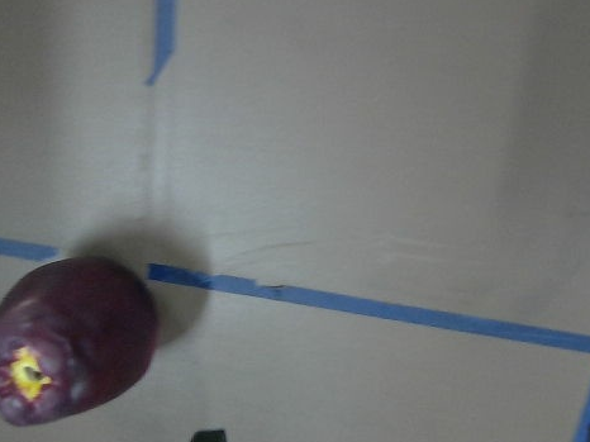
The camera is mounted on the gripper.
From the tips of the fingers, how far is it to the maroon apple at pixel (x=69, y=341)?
Something like 17.4 centimetres.
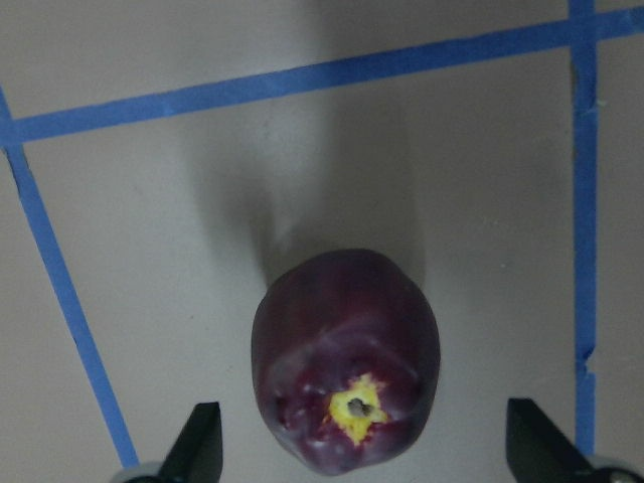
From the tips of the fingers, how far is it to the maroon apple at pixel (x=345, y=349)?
Something like 3.8 centimetres.
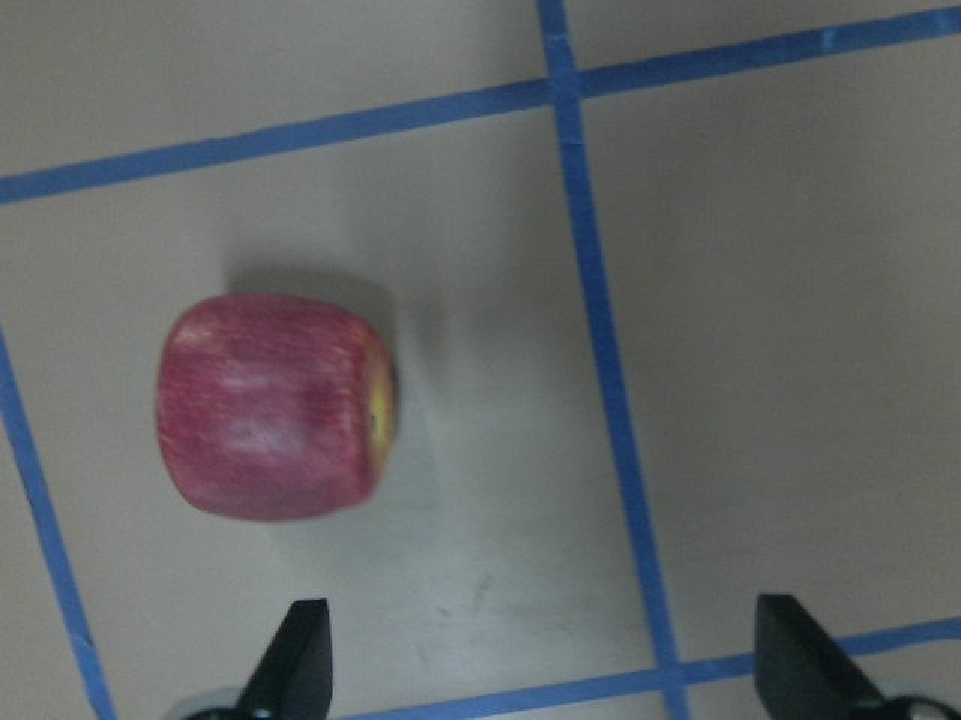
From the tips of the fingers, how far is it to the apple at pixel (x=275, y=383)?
Something like 11.7 centimetres.
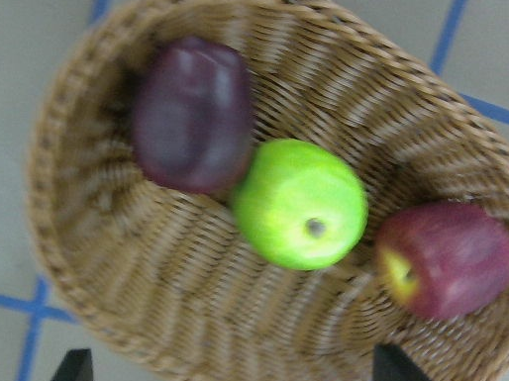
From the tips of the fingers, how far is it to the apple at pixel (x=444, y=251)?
Something like 19.0 centimetres.
